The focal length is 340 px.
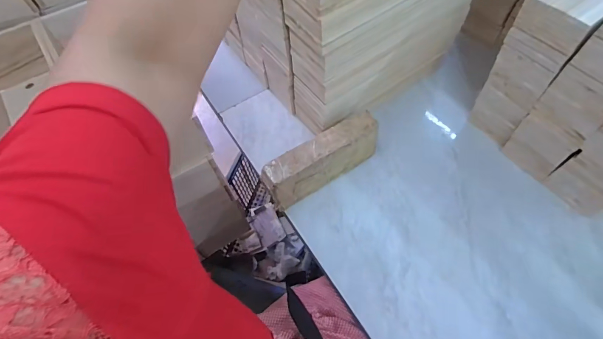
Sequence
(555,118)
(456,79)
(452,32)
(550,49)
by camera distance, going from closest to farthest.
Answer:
1. (550,49)
2. (555,118)
3. (452,32)
4. (456,79)

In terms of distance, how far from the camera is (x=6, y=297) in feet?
0.430

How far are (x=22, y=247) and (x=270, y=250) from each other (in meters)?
1.144

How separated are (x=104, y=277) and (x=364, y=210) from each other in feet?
1.597

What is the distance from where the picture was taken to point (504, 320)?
50.3cm

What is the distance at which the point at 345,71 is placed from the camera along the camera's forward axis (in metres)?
0.512

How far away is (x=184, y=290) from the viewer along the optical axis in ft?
0.637

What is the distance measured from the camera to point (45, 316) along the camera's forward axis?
0.137m

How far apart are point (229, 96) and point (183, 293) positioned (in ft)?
2.145

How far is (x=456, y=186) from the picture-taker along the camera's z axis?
0.610 metres

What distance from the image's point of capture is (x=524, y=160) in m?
0.600

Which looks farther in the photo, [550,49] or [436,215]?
[436,215]

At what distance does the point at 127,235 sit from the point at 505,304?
0.556 meters

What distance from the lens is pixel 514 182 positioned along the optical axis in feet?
1.952

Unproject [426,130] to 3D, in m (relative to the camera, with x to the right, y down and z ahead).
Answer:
(0.253, -0.080, 0.668)

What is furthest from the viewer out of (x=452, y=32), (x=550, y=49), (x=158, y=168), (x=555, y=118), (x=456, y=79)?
(x=456, y=79)

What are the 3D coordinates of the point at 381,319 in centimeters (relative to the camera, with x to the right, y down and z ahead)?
(12.4, 22.8, 51.7)

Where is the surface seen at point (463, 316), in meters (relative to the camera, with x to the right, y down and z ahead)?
(0.247, 0.223, 0.511)

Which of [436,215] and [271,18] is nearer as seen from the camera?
[271,18]

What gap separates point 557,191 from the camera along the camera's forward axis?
1.890 feet

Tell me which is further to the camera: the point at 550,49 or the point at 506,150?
the point at 506,150

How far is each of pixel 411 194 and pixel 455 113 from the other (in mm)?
210

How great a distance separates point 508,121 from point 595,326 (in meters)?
0.338
